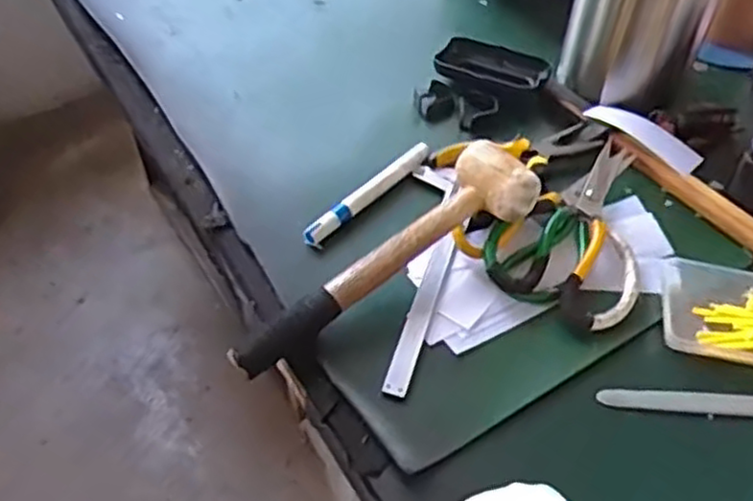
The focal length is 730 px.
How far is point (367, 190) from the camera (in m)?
0.604
